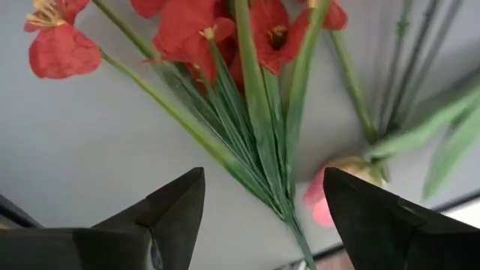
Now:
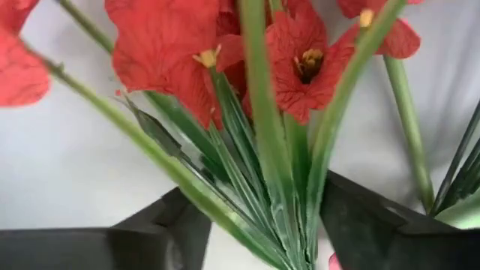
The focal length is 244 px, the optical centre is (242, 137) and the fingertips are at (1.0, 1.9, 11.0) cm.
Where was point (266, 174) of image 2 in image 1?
[252, 116]
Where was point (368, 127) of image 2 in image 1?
[324, 87]
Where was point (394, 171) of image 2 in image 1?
[346, 120]
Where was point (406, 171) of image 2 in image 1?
[354, 119]
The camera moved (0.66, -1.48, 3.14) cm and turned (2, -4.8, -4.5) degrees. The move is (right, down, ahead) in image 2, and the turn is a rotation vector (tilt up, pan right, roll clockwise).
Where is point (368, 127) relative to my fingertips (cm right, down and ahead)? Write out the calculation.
Same point in image 1: (324, 87)
Lens distortion: small
With the camera's turn undone = (324, 87) rotated by (-2, 4.8, 4.5) degrees = (350, 102)
Parallax in y = 102 - 127 = -25 px
Pixels from centre = 102 - 137 = -35 px
Depth = (focal length · move down - pixels from centre · move ahead) / parallax = (244 · (-1.48) - (-35) · 3.14) / (-25) = (-361.12 - (-109.9)) / (-25) = -251.22 / (-25) = 10.0 cm
Right of the camera = (x - centre x) · depth / focal length = (368 - 242) · 10.0 / 244 = 5.2 cm
Down from the camera = (y - centre y) · depth / focal length = (127 - 137) · 10.0 / 244 = -0.4 cm
Offset = (right, down, depth) - fingertips = (5.2, -0.4, 10.0) - (1.0, 1.9, 11.0) = (4.2, -2.3, -1.0) cm
Would the fingertips close on that exact spot? no
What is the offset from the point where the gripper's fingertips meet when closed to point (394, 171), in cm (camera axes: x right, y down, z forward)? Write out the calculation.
Same point in image 1: (346, 120)
Lens distortion: small
With the camera's turn undone = (346, 120) rotated by (-2, 4.8, 4.5) degrees = (372, 137)
Parallax in y = 137 - 171 = -34 px
Pixels from centre = 137 - 137 = 0 px
Depth = (focal length · move down - pixels from centre · move ahead) / parallax = (244 · (-1.48) - 0 · 3.14) / (-34) = (-361.12 - 0) / (-34) = -361.12 / (-34) = 10.6 cm
Right of the camera = (x - centre x) · depth / focal length = (394 - 242) · 10.6 / 244 = 6.6 cm
Down from the camera = (y - centre y) · depth / focal length = (171 - 137) · 10.6 / 244 = 1.5 cm
Offset = (right, down, depth) - fingertips = (6.6, 1.5, 10.6) - (1.0, 1.9, 11.0) = (5.6, -0.4, -0.4) cm
Would the fingertips close on that exact spot? no
